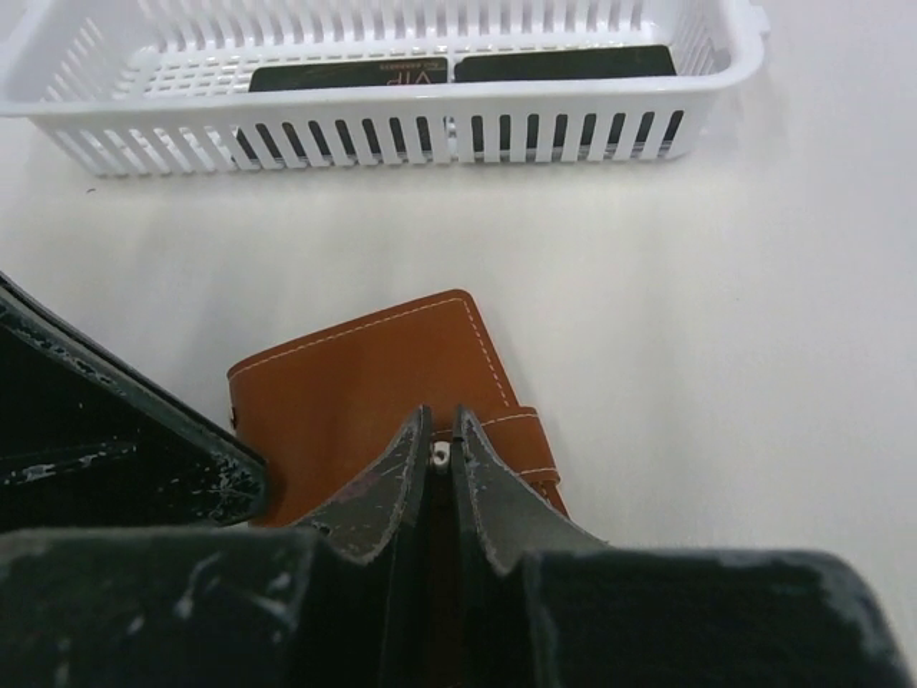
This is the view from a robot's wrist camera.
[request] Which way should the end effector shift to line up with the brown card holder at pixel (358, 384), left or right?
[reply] Left
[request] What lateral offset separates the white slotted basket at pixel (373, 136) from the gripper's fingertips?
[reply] Left: 2.7 centimetres
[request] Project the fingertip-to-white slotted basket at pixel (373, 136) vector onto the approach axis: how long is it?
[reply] 11.3 centimetres
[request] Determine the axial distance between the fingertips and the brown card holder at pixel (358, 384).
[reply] 1.5 centimetres
